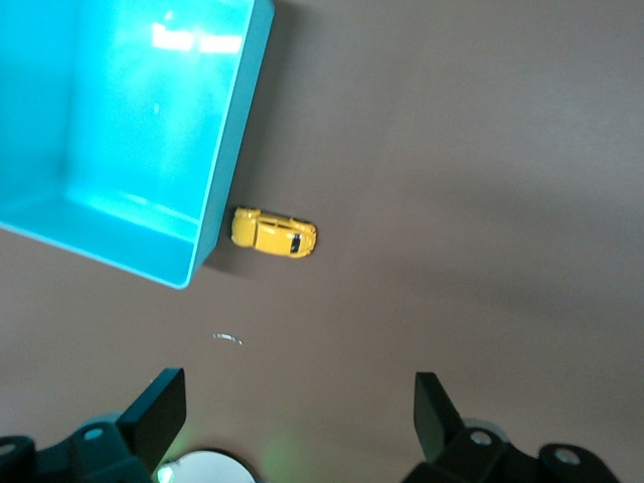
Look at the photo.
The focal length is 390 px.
From where the picture was taken, the car is about 472 mm away.
A gripper closing on the car needs an opening of about 48 mm.
The actual length of the car is close to 108 mm.
The bin sits 425 mm from the camera.
